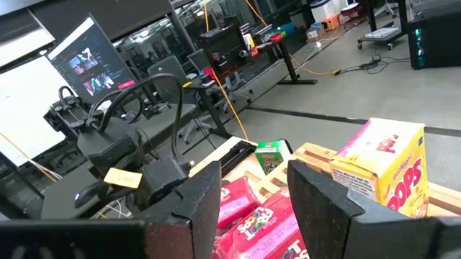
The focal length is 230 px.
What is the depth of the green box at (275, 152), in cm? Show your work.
Physical size ~ 8.1 cm
Edges: (258, 161), (287, 146)
Size in pixels = sqrt((287 - 258)**2 + (161 - 146)**2) = 33 px
Depth = focal length * physical size / size in pixels = 230 * 8.1 / 33 = 56.5 cm
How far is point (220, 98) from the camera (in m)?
3.665
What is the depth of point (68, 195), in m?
1.090
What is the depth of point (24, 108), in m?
2.944
